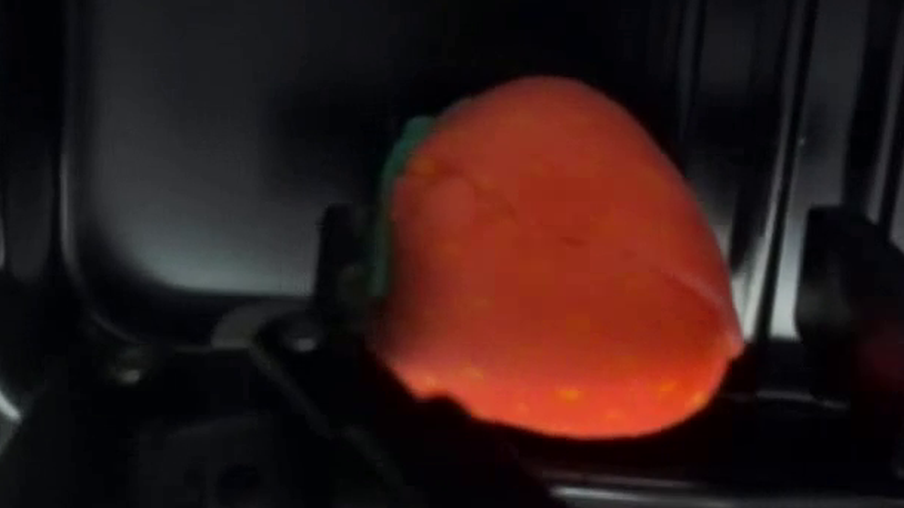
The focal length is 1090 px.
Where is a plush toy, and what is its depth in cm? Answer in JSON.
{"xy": [550, 279], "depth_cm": 15.4}
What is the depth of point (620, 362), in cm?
15.3
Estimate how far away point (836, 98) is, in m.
0.183
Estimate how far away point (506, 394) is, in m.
0.155
